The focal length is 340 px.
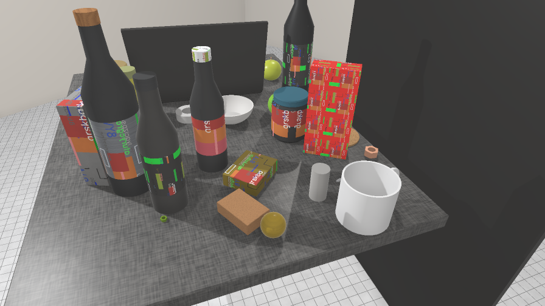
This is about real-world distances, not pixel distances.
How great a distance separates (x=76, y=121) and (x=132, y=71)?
120 mm

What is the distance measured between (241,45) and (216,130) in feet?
1.029

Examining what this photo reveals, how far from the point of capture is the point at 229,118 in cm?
75.7

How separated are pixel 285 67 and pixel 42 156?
206.0 cm

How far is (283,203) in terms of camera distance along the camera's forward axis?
582mm

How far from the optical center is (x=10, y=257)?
1557 millimetres

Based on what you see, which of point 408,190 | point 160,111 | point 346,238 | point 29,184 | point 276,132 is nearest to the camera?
point 160,111

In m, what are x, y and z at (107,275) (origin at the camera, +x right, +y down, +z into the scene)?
(-0.226, 0.169, 0.460)

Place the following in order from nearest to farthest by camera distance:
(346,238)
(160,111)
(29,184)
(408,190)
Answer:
(160,111)
(346,238)
(408,190)
(29,184)

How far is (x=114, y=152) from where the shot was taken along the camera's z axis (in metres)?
0.532

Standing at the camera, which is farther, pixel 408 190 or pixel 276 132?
pixel 276 132

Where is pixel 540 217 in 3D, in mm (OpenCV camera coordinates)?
(592, 143, 741)

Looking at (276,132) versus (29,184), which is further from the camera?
(29,184)

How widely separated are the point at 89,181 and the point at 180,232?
0.711 ft

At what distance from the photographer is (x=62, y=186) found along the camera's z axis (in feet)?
1.993

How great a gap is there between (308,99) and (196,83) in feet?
0.693

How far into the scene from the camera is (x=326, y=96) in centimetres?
62.4

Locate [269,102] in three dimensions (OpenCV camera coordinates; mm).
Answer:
(-8, -122, 813)

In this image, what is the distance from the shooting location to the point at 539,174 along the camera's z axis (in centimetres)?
72.5

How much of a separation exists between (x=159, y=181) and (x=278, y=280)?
3.677ft

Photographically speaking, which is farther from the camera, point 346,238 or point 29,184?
point 29,184

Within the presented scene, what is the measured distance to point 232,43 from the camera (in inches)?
31.82

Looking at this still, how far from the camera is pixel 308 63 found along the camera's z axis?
86.6 cm
